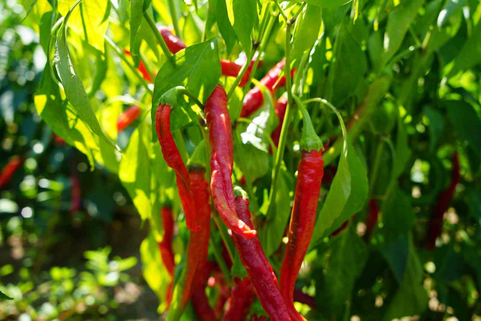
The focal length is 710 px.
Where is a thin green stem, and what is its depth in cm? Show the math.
Position in the image: (285, 126)
Opposite edges: (269, 218), (290, 24)
Size in pixels = sqrt((290 - 269)^2 + (218 - 24)^2) = 195 px
True size: about 15.6 cm
Distance = focal length * true size / size in pixels = 710 * 15.6 / 195 = 56.8 cm
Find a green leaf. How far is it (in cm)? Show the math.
Position in the image: (75, 85)
Opposite edges: (59, 31), (112, 146)
Size in pixels = sqrt((112 - 59)^2 + (146 - 31)^2) = 127 px
True size: about 9.2 cm
Distance = focal length * true size / size in pixels = 710 * 9.2 / 127 = 51.4 cm
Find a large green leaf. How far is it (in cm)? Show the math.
Position in the image: (342, 195)
Opposite edges: (312, 247), (358, 158)
Size in pixels = sqrt((358 - 312)^2 + (247 - 158)^2) = 100 px
True size: about 8.1 cm
Distance = focal length * true size / size in pixels = 710 * 8.1 / 100 = 57.5 cm
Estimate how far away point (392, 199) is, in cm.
73.4
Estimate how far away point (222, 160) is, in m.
0.52
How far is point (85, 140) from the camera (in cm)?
60.9
